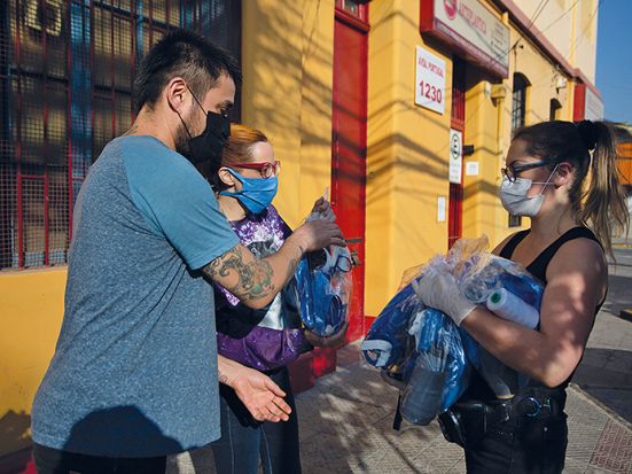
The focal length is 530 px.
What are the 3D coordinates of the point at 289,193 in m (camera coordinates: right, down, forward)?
(-0.23, -0.37, 4.56)

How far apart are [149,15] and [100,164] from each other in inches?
105

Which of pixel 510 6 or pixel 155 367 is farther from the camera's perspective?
pixel 510 6

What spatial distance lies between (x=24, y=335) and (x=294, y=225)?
231 cm

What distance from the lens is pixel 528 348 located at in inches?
64.4

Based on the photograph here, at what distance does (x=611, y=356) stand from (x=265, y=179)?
5.97m

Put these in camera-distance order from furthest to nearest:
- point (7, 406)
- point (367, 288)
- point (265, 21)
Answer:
1. point (367, 288)
2. point (265, 21)
3. point (7, 406)

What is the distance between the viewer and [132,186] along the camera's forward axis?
4.47ft

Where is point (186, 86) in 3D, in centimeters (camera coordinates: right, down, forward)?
(-40, -46, 162)

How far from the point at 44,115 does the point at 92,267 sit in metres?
2.15

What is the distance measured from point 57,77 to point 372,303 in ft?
14.9

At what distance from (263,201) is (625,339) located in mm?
6985

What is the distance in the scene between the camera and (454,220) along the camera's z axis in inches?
372

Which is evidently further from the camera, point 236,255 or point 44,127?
point 44,127

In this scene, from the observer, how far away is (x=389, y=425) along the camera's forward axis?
13.6 ft

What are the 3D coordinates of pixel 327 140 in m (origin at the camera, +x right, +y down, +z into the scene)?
(0.11, -0.95, 5.24)

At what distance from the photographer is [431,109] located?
735 cm

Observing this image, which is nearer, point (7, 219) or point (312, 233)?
point (312, 233)

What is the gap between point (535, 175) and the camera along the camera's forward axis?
203cm

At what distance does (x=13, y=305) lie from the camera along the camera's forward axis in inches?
112

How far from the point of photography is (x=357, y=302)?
6.34 meters

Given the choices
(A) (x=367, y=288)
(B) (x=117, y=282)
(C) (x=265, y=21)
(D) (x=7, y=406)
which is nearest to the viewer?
(B) (x=117, y=282)

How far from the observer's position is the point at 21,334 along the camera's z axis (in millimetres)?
2883
